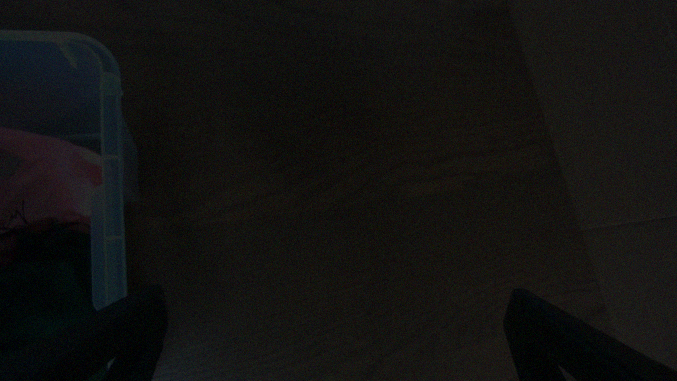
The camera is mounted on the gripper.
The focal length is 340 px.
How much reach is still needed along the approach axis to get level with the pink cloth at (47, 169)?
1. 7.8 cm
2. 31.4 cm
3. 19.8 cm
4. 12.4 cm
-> 3.
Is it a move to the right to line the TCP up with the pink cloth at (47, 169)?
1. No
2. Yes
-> 1.
